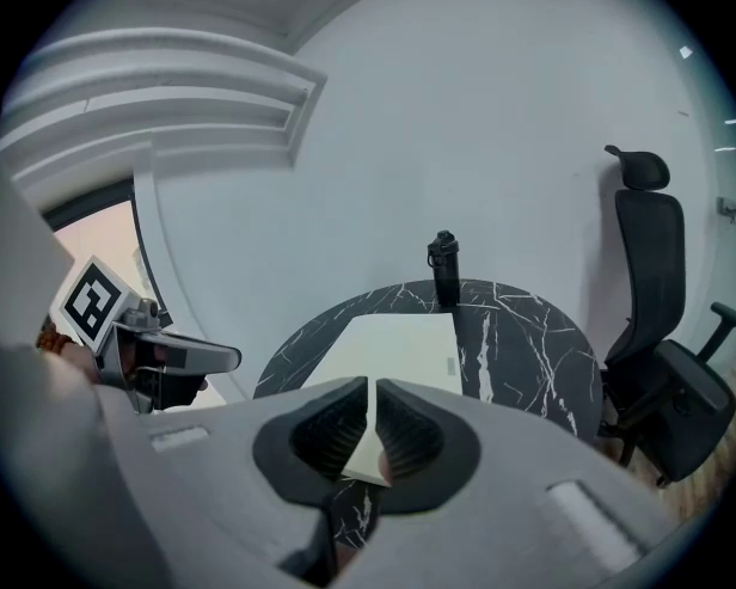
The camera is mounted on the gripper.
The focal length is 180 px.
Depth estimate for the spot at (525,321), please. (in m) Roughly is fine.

0.35 metres.

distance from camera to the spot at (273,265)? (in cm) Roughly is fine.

113 centimetres.

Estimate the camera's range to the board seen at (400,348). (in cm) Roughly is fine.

31 centimetres.

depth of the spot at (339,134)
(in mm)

873 millimetres.

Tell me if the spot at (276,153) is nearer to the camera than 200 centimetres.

Yes.

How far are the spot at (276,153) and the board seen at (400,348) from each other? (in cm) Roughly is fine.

161 centimetres.

